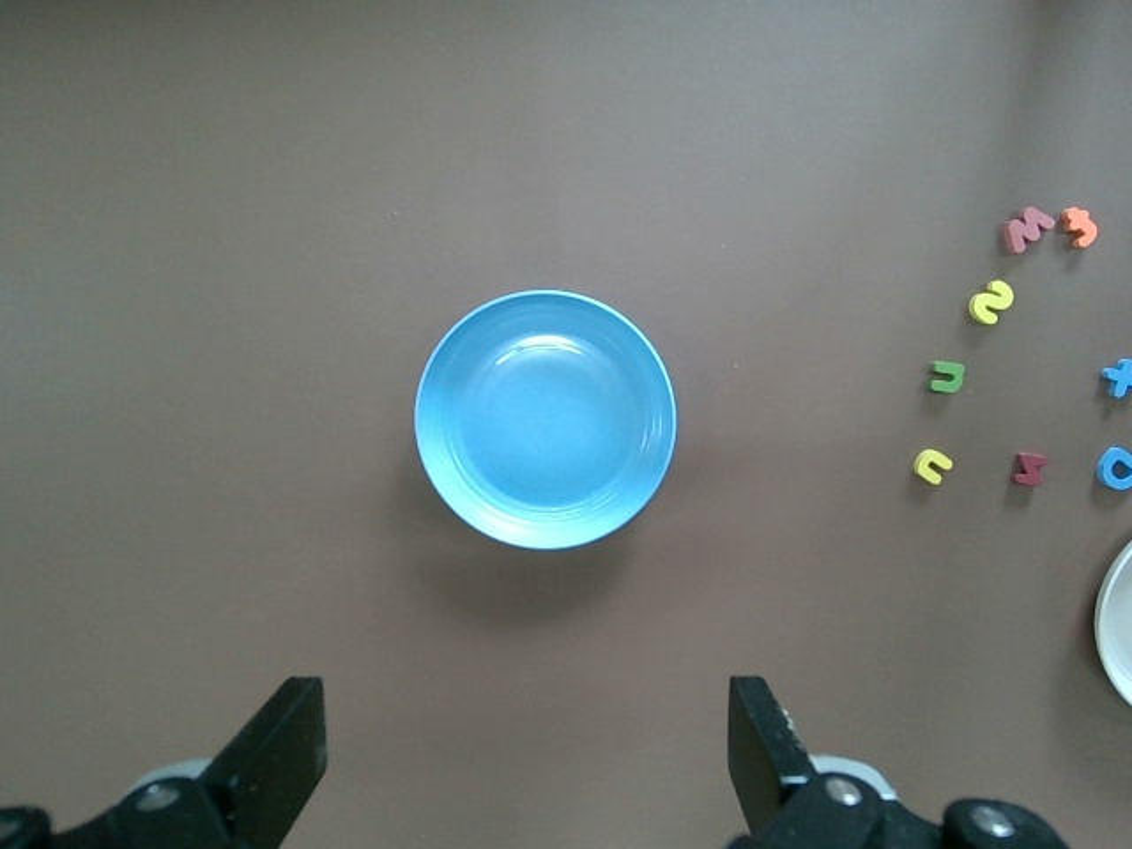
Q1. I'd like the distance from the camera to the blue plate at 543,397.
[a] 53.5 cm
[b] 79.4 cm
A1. a

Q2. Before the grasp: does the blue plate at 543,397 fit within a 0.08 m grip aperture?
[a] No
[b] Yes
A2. a

